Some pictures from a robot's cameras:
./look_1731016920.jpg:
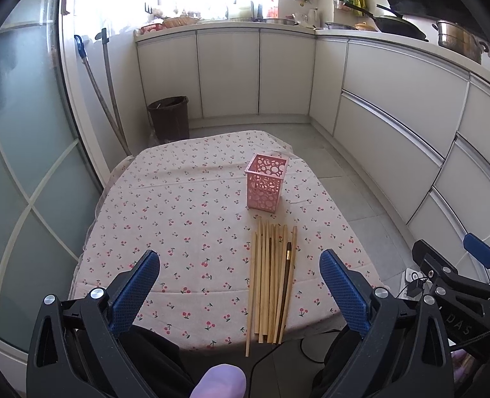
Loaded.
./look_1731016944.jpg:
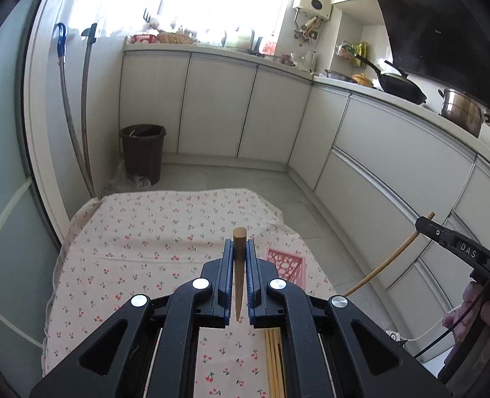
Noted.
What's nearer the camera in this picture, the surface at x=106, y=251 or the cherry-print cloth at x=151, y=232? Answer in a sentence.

Looking at the surface at x=106, y=251 and the cherry-print cloth at x=151, y=232, what sits nearer the lens is the surface at x=106, y=251.

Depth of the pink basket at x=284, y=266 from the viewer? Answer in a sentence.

From the viewpoint of this photo, the pink basket at x=284, y=266 is 14.1 inches away.

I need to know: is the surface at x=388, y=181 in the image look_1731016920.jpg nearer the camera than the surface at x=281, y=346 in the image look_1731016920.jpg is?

No.

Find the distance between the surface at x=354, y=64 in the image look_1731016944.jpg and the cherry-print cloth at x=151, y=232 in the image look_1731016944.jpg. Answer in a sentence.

The straight-line distance between the surface at x=354, y=64 in the image look_1731016944.jpg and the cherry-print cloth at x=151, y=232 in the image look_1731016944.jpg is 72.3 inches.

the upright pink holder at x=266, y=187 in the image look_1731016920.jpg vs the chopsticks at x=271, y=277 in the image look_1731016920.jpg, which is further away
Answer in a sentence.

Comparing how far the upright pink holder at x=266, y=187 in the image look_1731016920.jpg and the chopsticks at x=271, y=277 in the image look_1731016920.jpg are from the camera, the farther is the upright pink holder.

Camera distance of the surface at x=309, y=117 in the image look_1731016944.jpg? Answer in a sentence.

The range from the camera to the surface at x=309, y=117 in the image look_1731016944.jpg is 46.9 inches.

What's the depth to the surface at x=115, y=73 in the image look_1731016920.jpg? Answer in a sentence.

The surface at x=115, y=73 in the image look_1731016920.jpg is at a depth of 26.9 inches.

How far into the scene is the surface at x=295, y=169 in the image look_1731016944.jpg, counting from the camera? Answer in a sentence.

The distance between the camera and the surface at x=295, y=169 in the image look_1731016944.jpg comes out to 54.6 inches.

